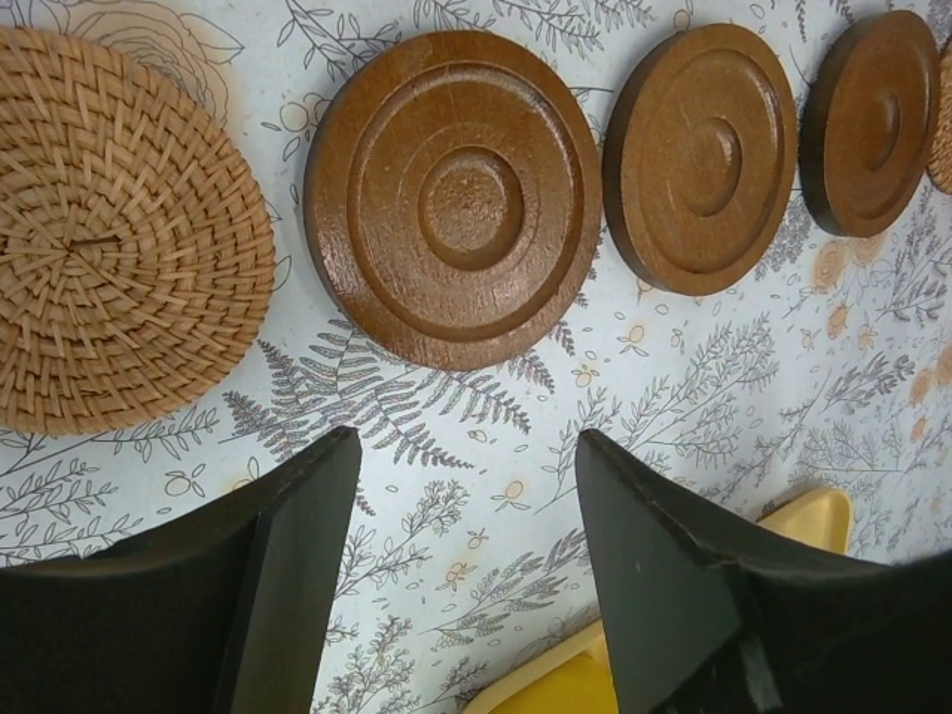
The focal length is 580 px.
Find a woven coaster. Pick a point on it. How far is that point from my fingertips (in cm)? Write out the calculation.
Where the fingertips would meet: pixel (465, 437), depth ≈ 14.9 cm
Woven coaster: pixel (137, 241), depth ≈ 15.1 cm
Forward = object depth - fingertip depth = 15.1 - 14.9 = 0.2 cm
Right of the fingertips ≈ -8.6 cm
Down from the fingertips ≈ -5.1 cm
Distance = sqrt(forward^2 + right^2 + down^2) = sqrt(0.2^2 + (-8.6)^2 + (-5.1)^2) = 10.0 cm
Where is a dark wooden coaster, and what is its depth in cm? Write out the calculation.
Pixel: (454, 186)
Edges: (452, 31), (452, 368)
Size in the image = 368 - 31 = 337 px
True size ≈ 10.6 cm
Distance = focal length * true size / size in the image = 580 * 10.6 / 337 = 18.2 cm
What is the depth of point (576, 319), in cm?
23.9
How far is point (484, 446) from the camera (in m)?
0.232
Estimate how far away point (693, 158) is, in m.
0.242
